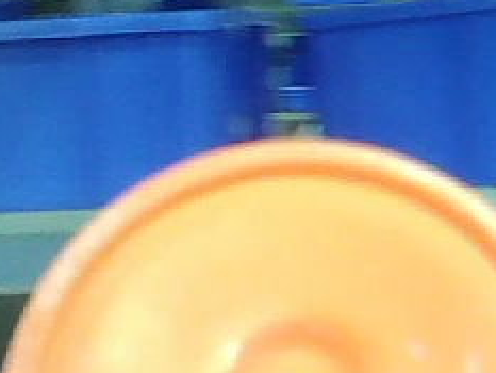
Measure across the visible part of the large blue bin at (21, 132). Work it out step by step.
Physical size ≈ 14.8 cm
Edge pixels: (14, 21), (26, 210)
Size in the image = √((26 − 14)² + (210 − 21)²) = 189 px
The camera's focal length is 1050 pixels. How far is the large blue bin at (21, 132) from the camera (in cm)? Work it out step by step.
Depth = focal length × physical size ÷ size in the image = 1050 × 14.8 ÷ 189 = 82.2 cm
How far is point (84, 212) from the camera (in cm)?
82.1
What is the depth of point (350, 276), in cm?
9.8
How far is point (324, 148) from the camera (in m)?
0.102
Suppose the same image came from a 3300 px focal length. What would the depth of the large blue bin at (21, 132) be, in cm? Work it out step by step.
Depth = focal length × physical size ÷ size in the image = 3300 × 14.8 ÷ 189 = 258.4 cm
